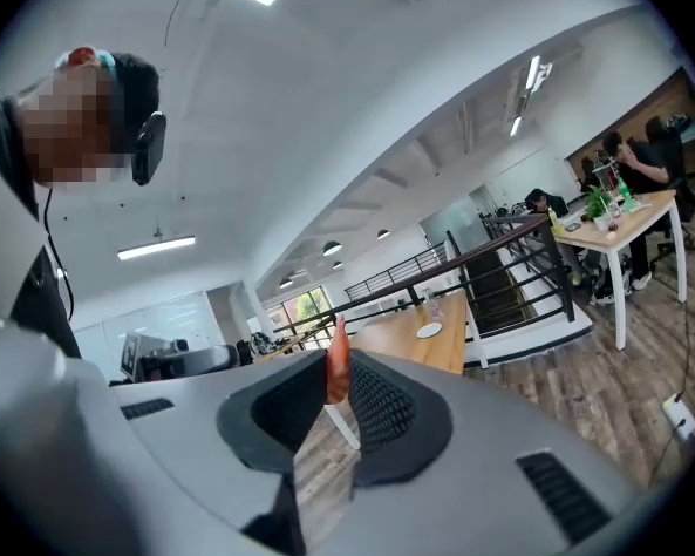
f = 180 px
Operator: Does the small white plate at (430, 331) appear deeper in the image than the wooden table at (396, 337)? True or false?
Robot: False
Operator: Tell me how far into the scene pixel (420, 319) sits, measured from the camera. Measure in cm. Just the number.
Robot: 117.8
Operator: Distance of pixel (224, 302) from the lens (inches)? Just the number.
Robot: 192.8
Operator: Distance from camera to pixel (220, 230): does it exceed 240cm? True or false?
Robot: True
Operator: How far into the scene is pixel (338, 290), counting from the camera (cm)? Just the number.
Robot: 839.2
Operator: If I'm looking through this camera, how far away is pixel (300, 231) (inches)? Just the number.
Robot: 84.2
